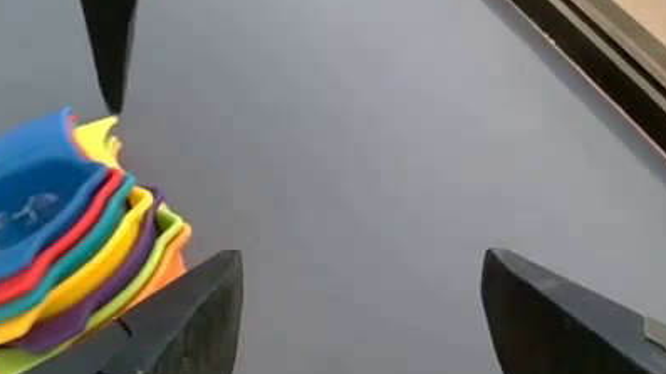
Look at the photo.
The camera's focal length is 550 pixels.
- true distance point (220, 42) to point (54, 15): 90 mm
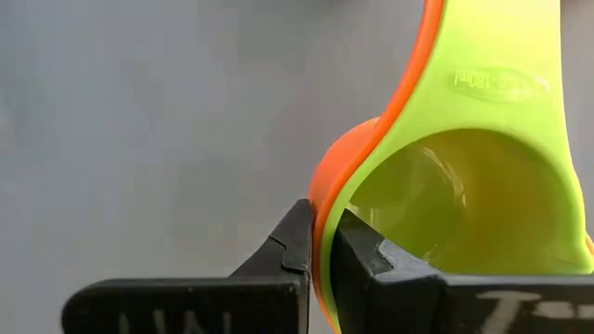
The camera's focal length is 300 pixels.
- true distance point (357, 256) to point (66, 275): 180 mm
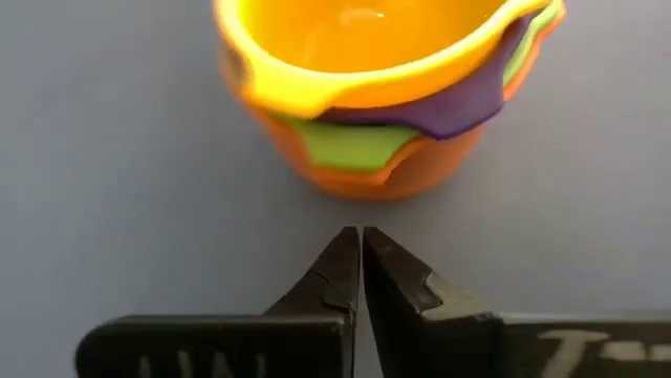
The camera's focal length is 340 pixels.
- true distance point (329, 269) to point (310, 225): 46 mm
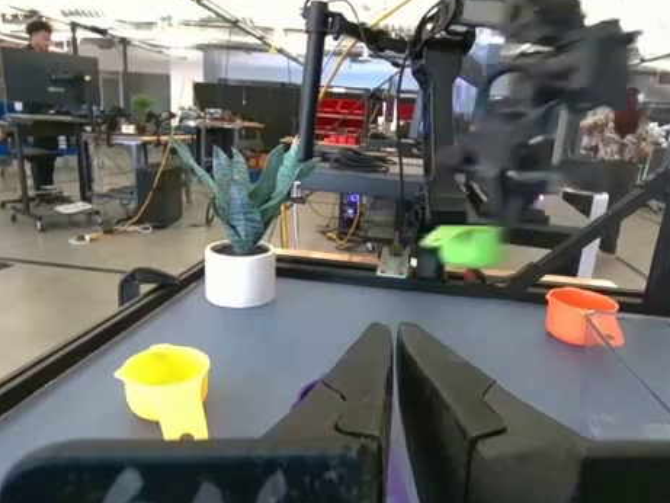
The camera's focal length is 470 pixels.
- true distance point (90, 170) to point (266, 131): 1733 mm
